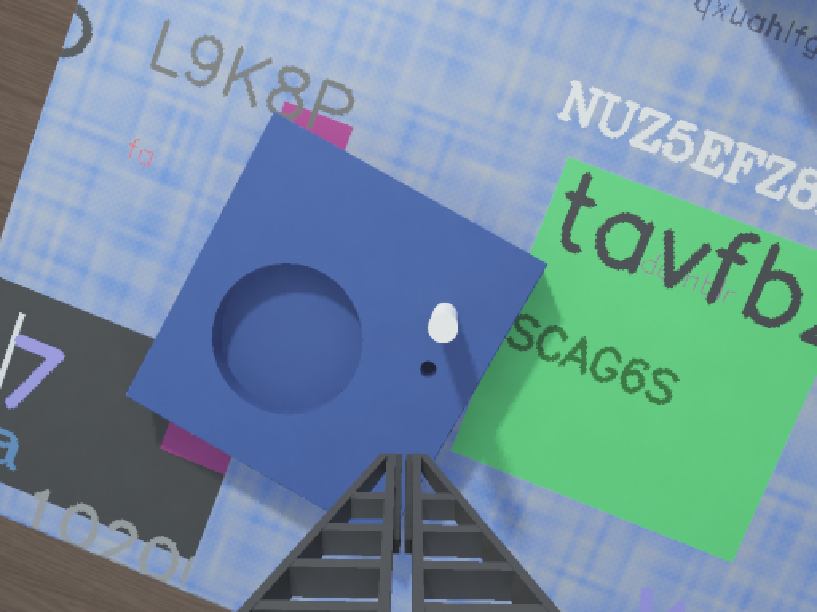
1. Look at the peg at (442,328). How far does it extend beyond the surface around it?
44mm
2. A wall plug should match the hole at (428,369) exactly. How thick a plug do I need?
6mm
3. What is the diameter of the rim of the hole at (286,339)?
53mm
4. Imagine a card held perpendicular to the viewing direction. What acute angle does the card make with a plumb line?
85°
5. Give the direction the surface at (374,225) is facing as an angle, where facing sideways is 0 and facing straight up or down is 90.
90°
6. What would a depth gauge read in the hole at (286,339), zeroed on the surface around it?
10mm
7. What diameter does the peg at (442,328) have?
8mm
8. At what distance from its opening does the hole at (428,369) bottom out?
10mm
